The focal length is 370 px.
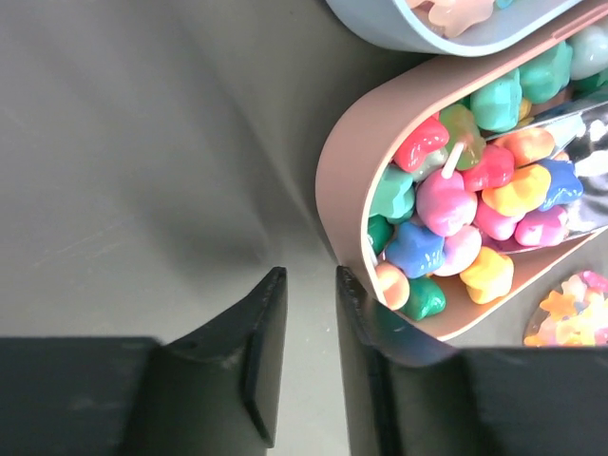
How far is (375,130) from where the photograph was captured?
11.4 cm

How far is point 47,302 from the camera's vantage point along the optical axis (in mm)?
125

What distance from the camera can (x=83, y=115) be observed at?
107 mm

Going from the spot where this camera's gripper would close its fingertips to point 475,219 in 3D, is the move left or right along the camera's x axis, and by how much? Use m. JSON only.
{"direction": "right", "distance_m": 0.068}

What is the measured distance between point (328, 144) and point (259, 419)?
0.092 meters

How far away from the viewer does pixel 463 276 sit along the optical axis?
15.8cm

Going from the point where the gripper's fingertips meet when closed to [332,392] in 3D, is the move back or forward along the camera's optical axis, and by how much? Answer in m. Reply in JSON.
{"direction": "forward", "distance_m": 0.060}

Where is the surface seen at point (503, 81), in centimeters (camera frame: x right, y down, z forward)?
(6.5, -4.9, 12.3)

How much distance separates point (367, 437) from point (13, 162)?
11.8cm

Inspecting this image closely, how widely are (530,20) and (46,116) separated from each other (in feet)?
0.463

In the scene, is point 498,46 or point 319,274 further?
point 319,274

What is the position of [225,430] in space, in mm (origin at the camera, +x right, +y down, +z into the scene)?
(-14, 33, 61)

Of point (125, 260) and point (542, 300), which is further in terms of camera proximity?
point (542, 300)

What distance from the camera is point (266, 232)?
0.487 feet

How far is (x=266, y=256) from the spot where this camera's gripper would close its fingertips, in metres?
0.020

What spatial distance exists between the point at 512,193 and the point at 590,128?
0.050 m

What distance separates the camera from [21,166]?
10.6cm

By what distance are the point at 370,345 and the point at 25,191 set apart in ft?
0.355

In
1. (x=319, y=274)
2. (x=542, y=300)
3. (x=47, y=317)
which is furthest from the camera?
(x=542, y=300)

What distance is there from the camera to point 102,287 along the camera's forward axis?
131mm

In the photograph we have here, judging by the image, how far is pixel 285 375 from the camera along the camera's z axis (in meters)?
0.188

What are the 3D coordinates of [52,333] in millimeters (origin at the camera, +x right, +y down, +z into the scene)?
(-91, 37, 130)

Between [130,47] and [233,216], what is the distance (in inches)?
2.47

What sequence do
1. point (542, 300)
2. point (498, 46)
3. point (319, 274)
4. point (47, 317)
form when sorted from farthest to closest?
point (542, 300) → point (319, 274) → point (47, 317) → point (498, 46)

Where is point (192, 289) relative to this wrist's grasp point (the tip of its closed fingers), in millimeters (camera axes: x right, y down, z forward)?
(-47, 5, -4)

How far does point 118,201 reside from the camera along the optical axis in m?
0.121
